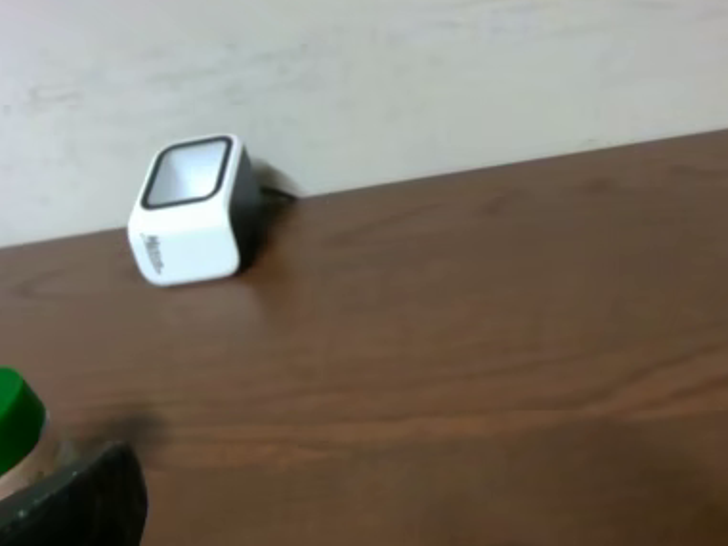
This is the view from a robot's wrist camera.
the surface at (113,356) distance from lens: 0.471 m.
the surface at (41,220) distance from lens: 0.696 m.
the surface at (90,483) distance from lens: 0.087 m.
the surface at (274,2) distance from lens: 0.539 m.
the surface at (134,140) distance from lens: 0.629 m.
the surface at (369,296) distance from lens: 0.449 m.
